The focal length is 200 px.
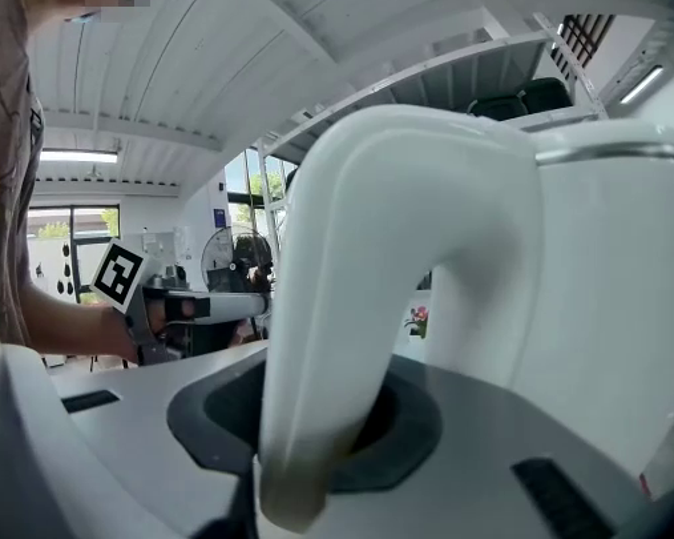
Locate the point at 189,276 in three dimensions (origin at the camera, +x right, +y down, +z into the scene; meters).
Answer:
(-2.684, 0.188, 3.132)

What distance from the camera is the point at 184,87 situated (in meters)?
1.144

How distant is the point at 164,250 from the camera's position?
2724 mm

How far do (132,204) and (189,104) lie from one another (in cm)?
229.4

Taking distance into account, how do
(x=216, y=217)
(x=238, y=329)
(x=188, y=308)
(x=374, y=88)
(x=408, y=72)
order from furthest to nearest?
(x=216, y=217) → (x=374, y=88) → (x=408, y=72) → (x=238, y=329) → (x=188, y=308)

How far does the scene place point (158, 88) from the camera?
1004 millimetres

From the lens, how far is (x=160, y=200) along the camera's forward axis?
277.8cm

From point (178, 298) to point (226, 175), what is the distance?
5.293 meters

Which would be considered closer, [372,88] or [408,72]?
[408,72]

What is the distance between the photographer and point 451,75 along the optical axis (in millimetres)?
733

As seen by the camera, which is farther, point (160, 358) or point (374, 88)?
point (374, 88)

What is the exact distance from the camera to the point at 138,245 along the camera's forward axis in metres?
2.352

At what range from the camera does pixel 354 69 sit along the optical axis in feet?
4.414

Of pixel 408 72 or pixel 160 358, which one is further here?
pixel 408 72

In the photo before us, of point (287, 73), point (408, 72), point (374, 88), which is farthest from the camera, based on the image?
point (287, 73)

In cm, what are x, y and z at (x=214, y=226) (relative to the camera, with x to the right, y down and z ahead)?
(-264.9, -88.1, 381.1)

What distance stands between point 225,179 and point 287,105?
10.517 feet

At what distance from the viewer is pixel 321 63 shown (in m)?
1.313

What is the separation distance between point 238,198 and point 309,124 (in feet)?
13.945

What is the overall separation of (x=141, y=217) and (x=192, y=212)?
1036 mm

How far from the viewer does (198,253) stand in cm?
337.1

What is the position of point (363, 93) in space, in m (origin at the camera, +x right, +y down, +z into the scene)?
(0.171, -0.940, 0.853)

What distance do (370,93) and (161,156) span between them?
3.127 metres
